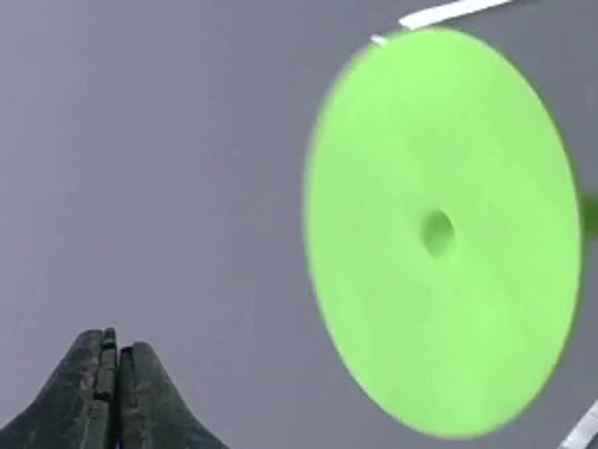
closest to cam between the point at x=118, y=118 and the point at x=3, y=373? the point at x=3, y=373
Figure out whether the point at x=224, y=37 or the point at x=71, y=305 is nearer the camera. the point at x=71, y=305
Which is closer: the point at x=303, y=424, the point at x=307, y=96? the point at x=303, y=424
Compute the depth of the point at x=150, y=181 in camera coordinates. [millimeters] 475 mm
